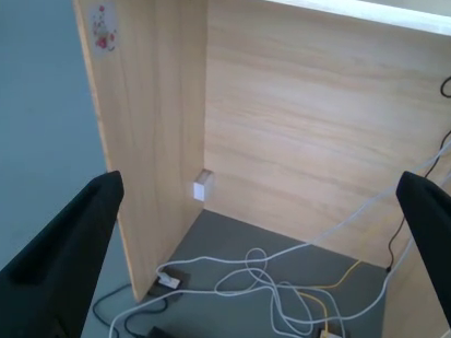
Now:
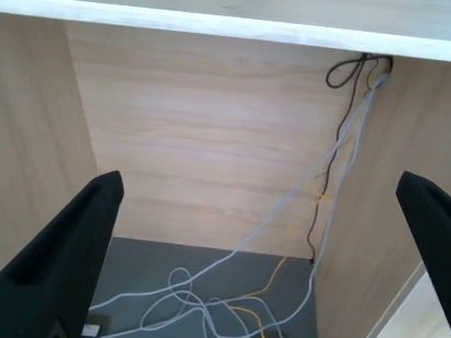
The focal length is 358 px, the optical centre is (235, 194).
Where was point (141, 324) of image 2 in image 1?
[215, 288]
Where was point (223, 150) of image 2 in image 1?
[322, 143]
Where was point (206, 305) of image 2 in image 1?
[277, 286]
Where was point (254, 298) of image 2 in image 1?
[323, 291]
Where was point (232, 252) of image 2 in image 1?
[306, 243]
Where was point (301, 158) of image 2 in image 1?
[398, 162]
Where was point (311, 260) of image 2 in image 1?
[388, 268]
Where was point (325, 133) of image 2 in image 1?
[429, 142]
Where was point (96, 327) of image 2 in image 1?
[177, 281]
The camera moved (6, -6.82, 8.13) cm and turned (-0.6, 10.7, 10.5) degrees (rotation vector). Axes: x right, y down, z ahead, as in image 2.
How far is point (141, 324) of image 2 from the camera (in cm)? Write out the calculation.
Match in image 1: (215, 288)
Lens distortion: small
Without the rotation = (215, 288) rotated by (0.6, -10.7, -10.5) degrees = (165, 295)
Shift in y = 295 - 324 = -29 px
Pixels from centre = 295 - 194 = 101 px
Depth = (focal length * move down - pixels from centre * move ahead) / shift = (358 * (-6.82) - 101 * 8.13) / (-29) = (-2441.56 - 821.13) / (-29) = -3262.69 / (-29) = 112.5 cm
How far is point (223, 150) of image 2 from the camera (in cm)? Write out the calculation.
Match in image 1: (322, 143)
Lens distortion: small
Without the rotation = (322, 143) rotated by (0.6, -10.7, -10.5) degrees = (243, 132)
Shift in x = 243 - 223 = 20 px
Pixels from centre = 243 - 235 = 8 px
Depth = (focal length * move right - pixels from centre * move ahead) / shift = (358 * 6 - 8 * 8.13) / 20 = (2148 - 65.04) / 20 = 2082.96 / 20 = 104.1 cm
